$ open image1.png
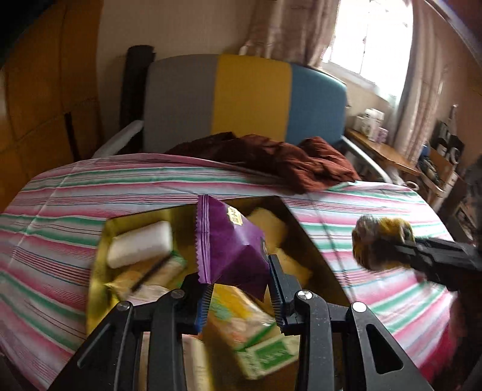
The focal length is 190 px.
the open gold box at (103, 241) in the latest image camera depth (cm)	20.3
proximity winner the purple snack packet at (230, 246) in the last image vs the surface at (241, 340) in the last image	purple snack packet at (230, 246) in the last image
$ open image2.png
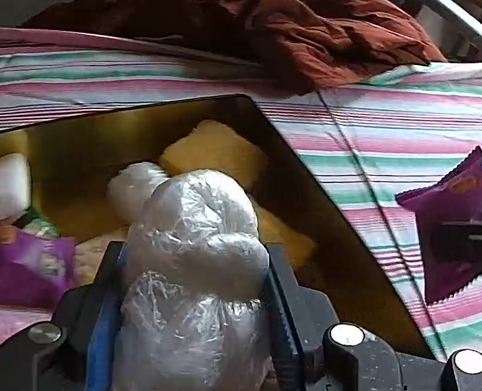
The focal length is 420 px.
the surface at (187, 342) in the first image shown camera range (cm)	12.5
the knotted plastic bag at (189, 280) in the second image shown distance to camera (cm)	10.1
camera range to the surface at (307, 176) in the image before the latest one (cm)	40.4
